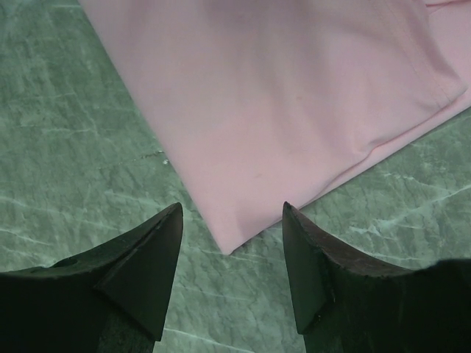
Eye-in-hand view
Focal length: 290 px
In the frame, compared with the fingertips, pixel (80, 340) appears lower.
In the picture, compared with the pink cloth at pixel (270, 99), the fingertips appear lower.
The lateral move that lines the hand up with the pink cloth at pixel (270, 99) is 2.6cm to the right.
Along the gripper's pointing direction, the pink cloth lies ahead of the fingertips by 9.4cm.
